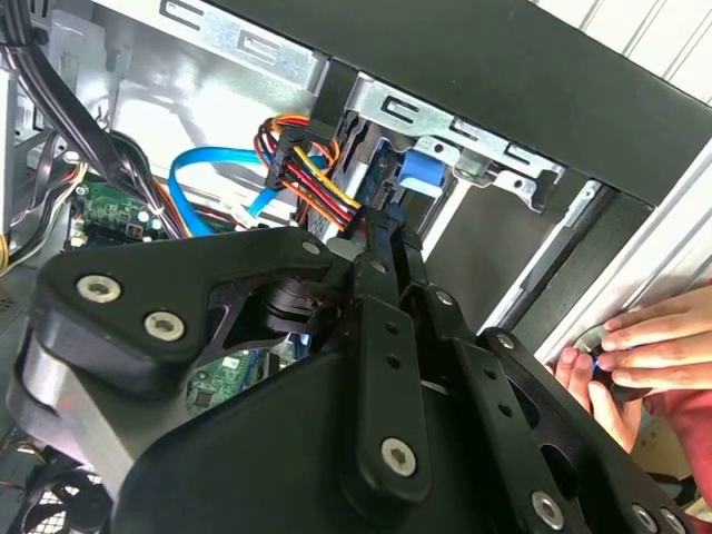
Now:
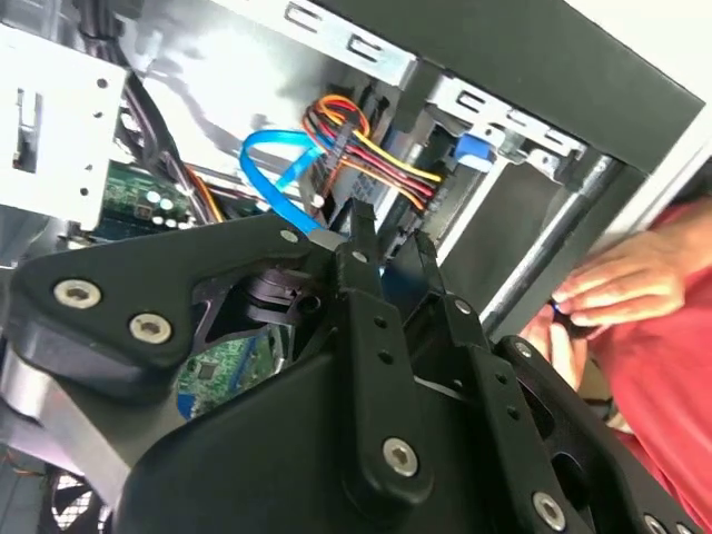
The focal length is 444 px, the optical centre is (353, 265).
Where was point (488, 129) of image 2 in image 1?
[438, 144]
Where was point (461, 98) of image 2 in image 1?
[387, 105]
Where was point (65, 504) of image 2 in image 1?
[37, 521]
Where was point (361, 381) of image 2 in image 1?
on the gripper
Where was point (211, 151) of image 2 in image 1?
[206, 173]
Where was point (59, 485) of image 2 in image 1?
[40, 499]
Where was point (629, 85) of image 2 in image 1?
[609, 90]
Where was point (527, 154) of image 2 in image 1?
[497, 176]
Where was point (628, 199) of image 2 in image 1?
[627, 235]
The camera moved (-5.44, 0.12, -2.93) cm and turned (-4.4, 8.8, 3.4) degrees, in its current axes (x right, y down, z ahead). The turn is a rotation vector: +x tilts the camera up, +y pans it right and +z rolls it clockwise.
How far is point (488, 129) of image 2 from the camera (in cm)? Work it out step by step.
Match in image 1: (438, 144)
Lens distortion: small
With the camera's turn undone = (438, 144) rotated by (4.4, -8.8, -3.4) degrees = (362, 106)
Parallax in x = 362 - 488 = -126 px
Pixels from centre = 362 - 353 = 9 px
Depth = (focal length * move right - pixels from centre * move ahead) / parallax = (444 * (-5.44) - 9 * (-2.93)) / (-126) = (-2415.36 - (-26.37)) / (-126) = -2388.99 / (-126) = 19.0 cm
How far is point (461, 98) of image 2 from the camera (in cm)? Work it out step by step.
Match in image 1: (387, 105)
Lens distortion: small
With the camera's turn undone = (387, 105) rotated by (4.4, -8.8, -3.4) degrees = (308, 65)
Parallax in x = 308 - 461 = -153 px
Pixels from centre = 308 - 353 = -45 px
Depth = (focal length * move right - pixels from centre * move ahead) / parallax = (444 * (-5.44) - (-45) * (-2.93)) / (-153) = (-2415.36 - 131.85) / (-153) = -2547.21 / (-153) = 16.6 cm
